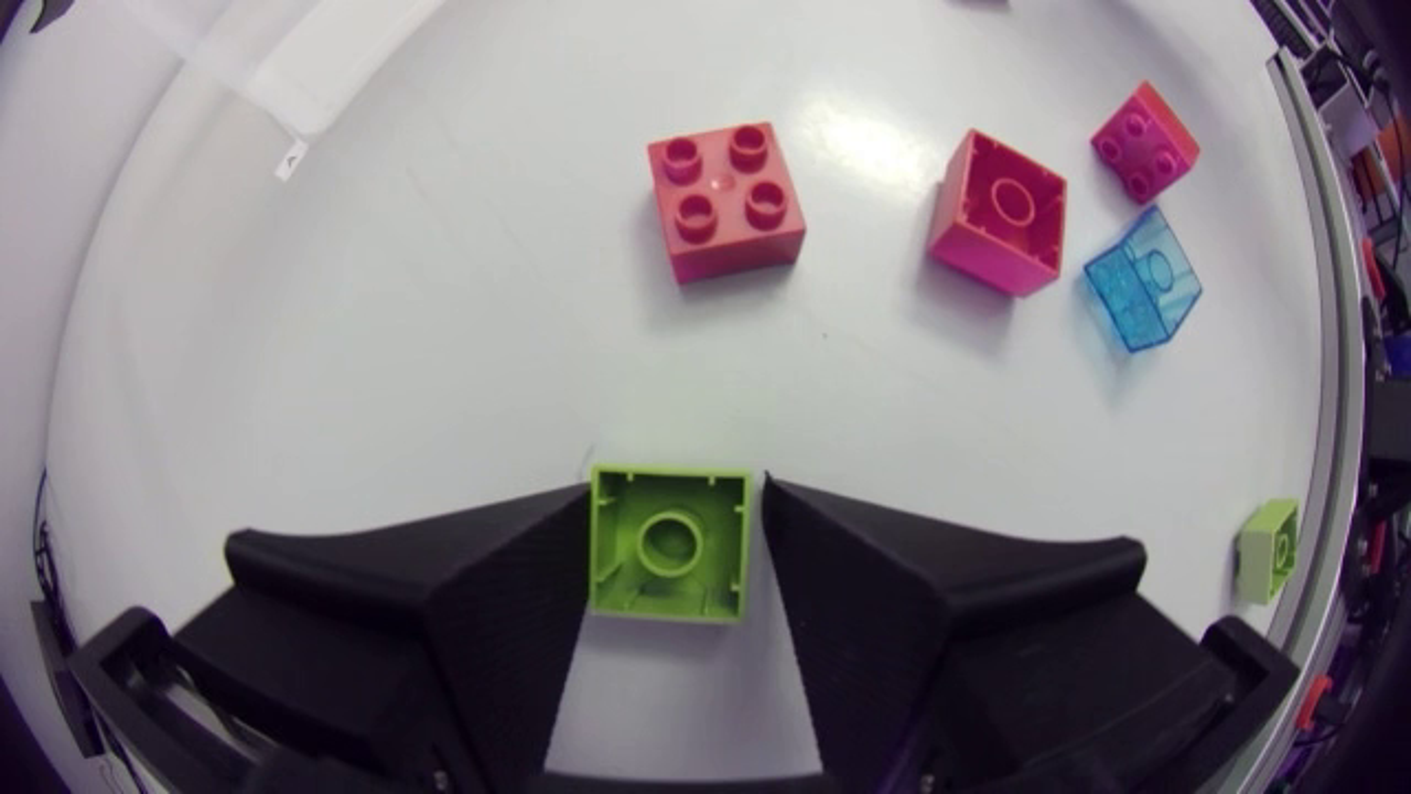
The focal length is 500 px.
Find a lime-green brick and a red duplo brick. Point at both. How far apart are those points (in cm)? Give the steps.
Lime-green brick: pixel (669, 565), depth ≈ 9.7 cm
Red duplo brick: pixel (728, 201), depth ≈ 11.0 cm
Gap across the image ≈ 8.0 cm
Depth gap = 11.0 − 9.7 = 1.3 cm
Distance = √(gap across the image² + depth gap²) = √(8.0² + 1.3²) = 8.1 cm
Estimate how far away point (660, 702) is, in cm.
10.6
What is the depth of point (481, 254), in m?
0.133
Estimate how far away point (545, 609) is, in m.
0.070
